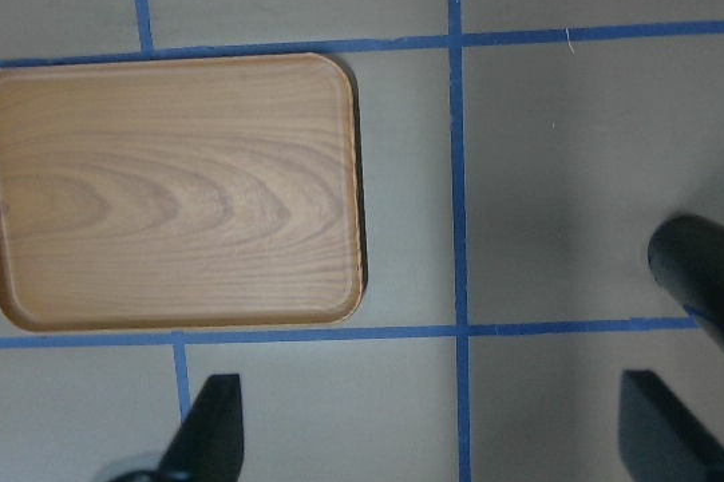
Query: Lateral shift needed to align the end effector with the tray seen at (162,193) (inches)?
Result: 7 inches to the left
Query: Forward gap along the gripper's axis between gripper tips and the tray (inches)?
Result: approx. 14 inches
